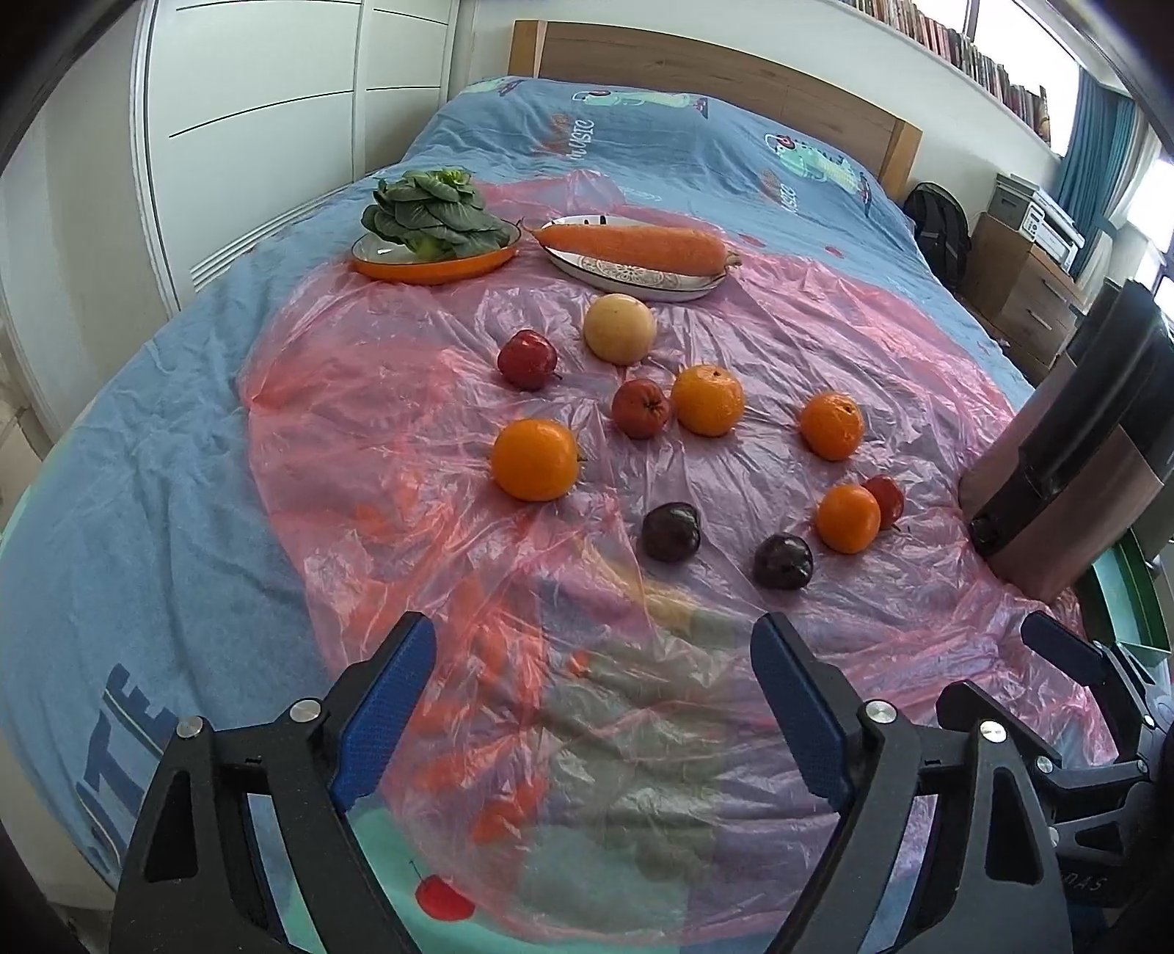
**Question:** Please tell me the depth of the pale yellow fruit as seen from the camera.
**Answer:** 11.2 inches

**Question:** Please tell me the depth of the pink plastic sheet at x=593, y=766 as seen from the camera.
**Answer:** 5.6 inches

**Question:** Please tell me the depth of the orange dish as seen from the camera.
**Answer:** 14.3 inches

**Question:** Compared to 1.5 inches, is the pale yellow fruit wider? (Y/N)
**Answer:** Y

